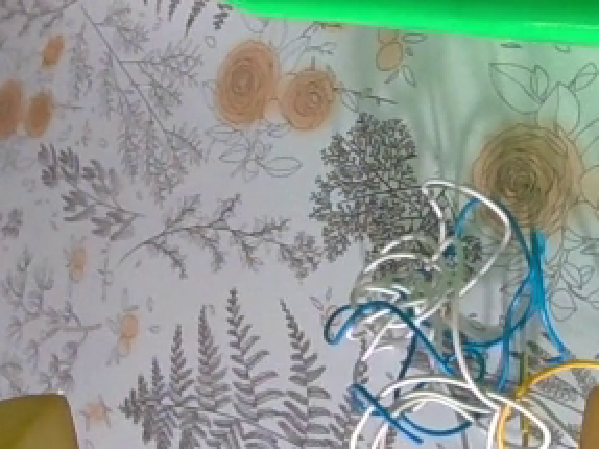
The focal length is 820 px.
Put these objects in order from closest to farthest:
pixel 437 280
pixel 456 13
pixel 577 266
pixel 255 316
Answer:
pixel 456 13 → pixel 577 266 → pixel 437 280 → pixel 255 316

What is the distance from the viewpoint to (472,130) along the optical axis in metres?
0.285

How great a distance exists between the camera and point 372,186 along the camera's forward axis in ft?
1.024

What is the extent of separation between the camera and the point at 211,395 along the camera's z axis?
14.02 inches

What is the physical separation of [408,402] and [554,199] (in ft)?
0.282

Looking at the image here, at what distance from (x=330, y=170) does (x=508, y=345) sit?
3.99 inches

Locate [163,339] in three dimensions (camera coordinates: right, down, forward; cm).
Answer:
(-6.1, 5.1, 38.1)

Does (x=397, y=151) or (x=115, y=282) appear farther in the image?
(x=115, y=282)

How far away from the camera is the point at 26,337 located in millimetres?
457

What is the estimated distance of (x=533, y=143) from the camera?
0.269 meters

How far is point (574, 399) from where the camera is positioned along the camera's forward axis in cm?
25.2

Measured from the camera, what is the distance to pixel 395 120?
30.8 centimetres

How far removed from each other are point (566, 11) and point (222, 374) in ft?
0.773

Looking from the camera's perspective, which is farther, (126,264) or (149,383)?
(126,264)

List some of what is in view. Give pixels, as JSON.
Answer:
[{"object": "blue cable", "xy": [481, 351]}]

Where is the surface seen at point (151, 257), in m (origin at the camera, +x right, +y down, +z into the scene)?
(-0.070, 0.015, 0.395)

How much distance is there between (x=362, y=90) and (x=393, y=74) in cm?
1.6

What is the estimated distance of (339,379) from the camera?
312mm
